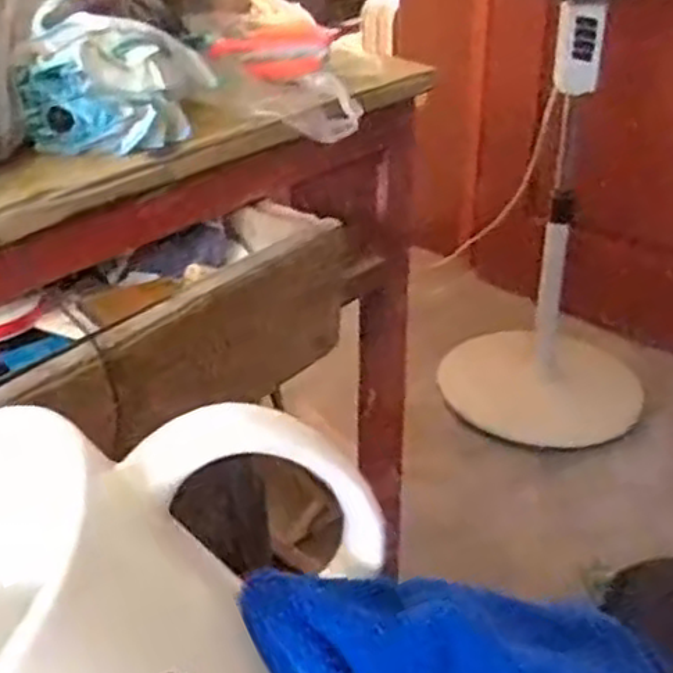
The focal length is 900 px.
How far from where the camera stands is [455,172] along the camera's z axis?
2.171m

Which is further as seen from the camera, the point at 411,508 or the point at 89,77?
the point at 411,508

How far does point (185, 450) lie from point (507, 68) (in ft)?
6.071

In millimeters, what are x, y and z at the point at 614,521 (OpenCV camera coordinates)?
(484, 323, 1628)

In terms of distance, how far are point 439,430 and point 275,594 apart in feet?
5.135

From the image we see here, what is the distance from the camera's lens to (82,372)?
1.794 feet

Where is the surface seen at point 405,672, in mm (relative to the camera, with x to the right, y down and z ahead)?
(14, 70, 191)

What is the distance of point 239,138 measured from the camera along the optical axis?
2.293 ft

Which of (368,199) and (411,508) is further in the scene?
(411,508)

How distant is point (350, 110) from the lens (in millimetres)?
717

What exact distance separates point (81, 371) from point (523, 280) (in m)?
1.506

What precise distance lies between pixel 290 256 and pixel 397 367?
0.321 m

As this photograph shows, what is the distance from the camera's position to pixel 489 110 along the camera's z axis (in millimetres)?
2009

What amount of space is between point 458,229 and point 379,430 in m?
1.297

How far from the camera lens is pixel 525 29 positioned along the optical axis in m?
1.793

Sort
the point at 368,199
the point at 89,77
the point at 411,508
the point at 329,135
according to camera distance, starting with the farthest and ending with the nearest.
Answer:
the point at 411,508
the point at 368,199
the point at 329,135
the point at 89,77

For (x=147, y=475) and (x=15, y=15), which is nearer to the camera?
(x=147, y=475)

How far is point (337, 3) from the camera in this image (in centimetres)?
258.0

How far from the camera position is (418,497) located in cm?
179.1

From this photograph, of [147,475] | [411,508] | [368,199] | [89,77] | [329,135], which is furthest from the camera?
[411,508]

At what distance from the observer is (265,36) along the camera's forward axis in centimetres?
80.3

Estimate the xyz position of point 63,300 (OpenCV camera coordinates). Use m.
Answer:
(-0.199, -0.026, 0.644)

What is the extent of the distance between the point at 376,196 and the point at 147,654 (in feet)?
2.409
